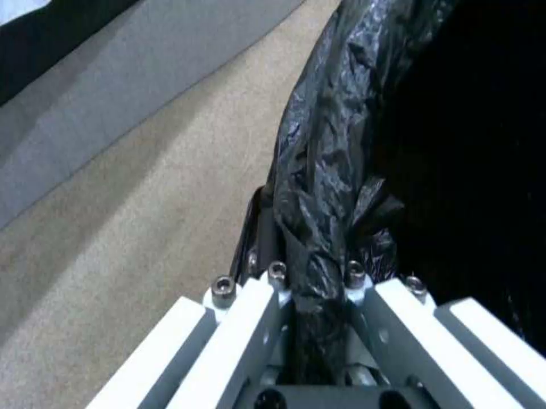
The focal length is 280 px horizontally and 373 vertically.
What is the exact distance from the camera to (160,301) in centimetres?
43.5

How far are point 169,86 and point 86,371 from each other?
0.40 metres

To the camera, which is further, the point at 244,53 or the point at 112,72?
the point at 244,53

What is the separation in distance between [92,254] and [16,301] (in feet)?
0.35

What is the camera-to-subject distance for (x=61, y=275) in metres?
0.43

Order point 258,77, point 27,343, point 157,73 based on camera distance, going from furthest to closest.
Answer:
1. point 258,77
2. point 157,73
3. point 27,343

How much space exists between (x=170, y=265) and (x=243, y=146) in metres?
0.23

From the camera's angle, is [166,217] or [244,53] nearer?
[166,217]

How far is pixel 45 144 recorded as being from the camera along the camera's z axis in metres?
0.42

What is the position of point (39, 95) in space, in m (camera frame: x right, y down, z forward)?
(-0.319, -0.113, 0.377)

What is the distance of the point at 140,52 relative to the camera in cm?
46.3

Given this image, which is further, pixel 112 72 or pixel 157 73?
pixel 157 73

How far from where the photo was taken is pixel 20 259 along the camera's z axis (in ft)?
1.42

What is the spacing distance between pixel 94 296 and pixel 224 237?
0.21 m

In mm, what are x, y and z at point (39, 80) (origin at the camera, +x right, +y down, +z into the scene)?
(-310, -125, 366)

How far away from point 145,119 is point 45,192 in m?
0.19

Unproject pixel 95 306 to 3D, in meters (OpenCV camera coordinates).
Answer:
(-0.270, 0.116, 0.421)

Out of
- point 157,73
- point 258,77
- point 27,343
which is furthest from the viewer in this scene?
point 258,77

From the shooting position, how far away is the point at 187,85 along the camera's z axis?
591 millimetres

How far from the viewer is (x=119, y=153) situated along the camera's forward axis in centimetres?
52.3

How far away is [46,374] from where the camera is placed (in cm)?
38.0

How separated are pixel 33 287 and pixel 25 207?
4.21 inches

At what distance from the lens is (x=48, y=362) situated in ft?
1.27
